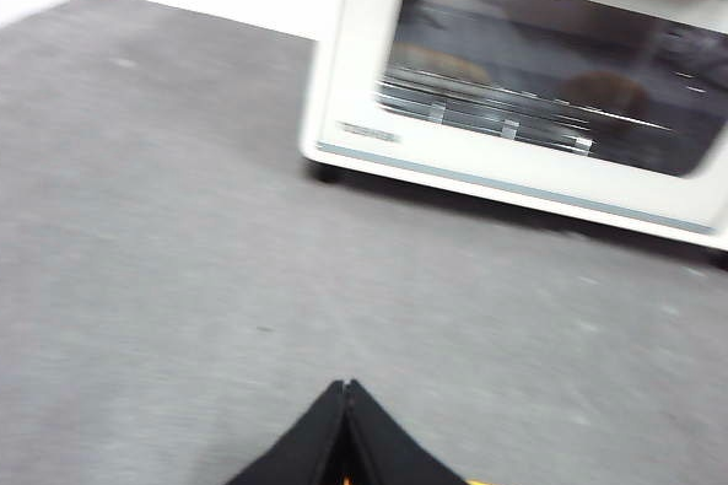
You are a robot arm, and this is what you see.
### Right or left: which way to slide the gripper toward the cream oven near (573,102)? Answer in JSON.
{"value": "right"}

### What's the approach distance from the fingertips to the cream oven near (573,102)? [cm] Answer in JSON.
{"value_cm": 27.2}

